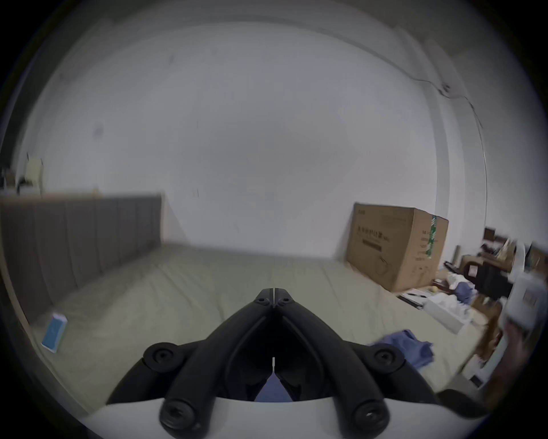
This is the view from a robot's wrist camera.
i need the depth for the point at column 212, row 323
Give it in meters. 0.404 meters
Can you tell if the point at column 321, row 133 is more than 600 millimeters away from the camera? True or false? True
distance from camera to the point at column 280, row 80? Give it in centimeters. 105.0 centimeters
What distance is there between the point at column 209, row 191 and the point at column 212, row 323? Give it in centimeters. 92.8 centimeters
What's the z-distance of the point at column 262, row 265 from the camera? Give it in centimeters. 95.6 centimeters
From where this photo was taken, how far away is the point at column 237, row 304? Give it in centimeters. 52.8 centimeters
